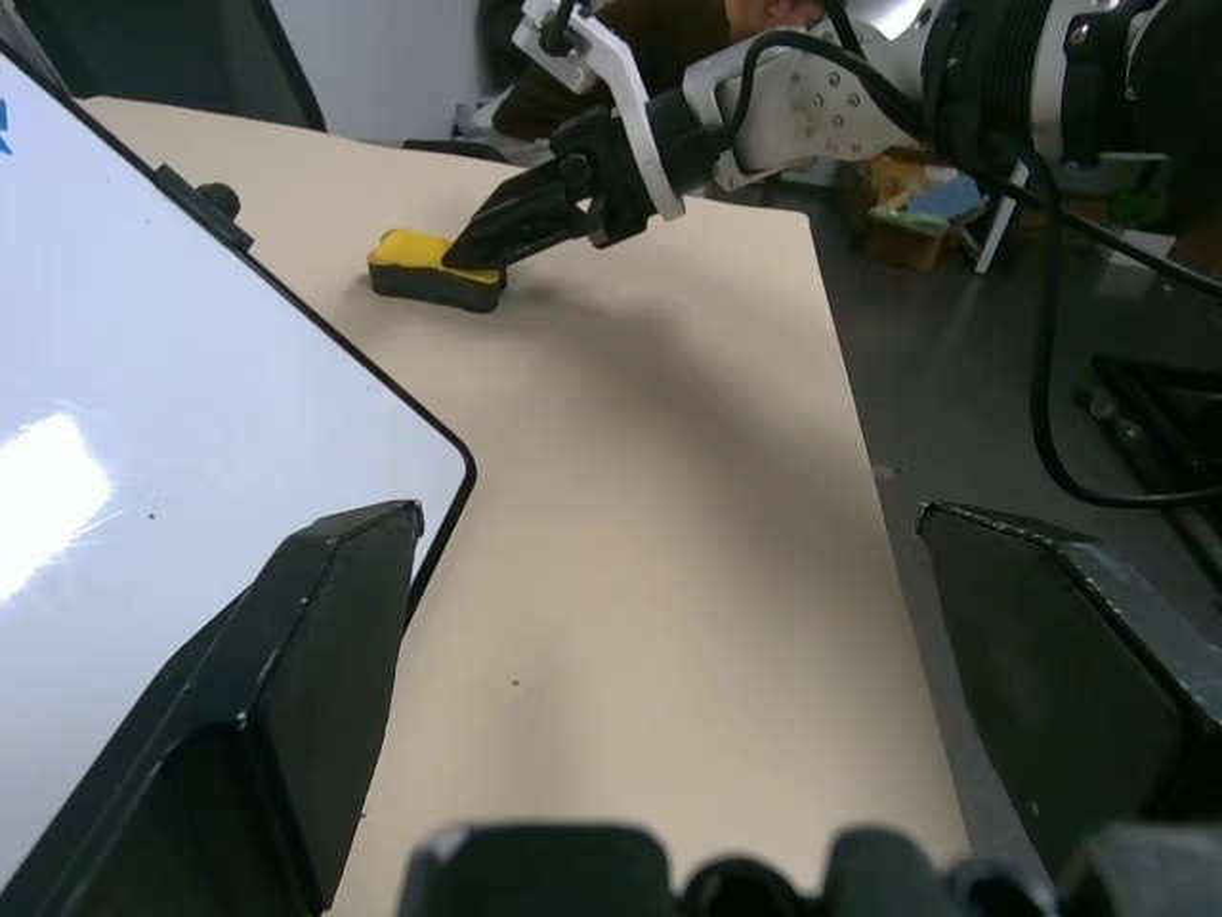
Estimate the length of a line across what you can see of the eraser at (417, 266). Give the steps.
Real span ≈ 7.5 cm
Opposite edges: (367, 257), (504, 282)
Apparent span = √((504 − 367)² + (282 − 257)²) = 139 px
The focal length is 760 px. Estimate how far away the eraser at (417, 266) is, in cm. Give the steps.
Depth = focal length × real span / apparent span = 760 × 7.5 / 139 = 41.0 cm
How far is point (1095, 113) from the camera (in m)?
0.246
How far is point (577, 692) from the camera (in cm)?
22.1
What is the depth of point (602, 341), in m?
0.398
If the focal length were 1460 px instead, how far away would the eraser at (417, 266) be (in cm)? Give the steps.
Depth = focal length × real span / apparent span = 1460 × 7.5 / 139 = 78.8 cm
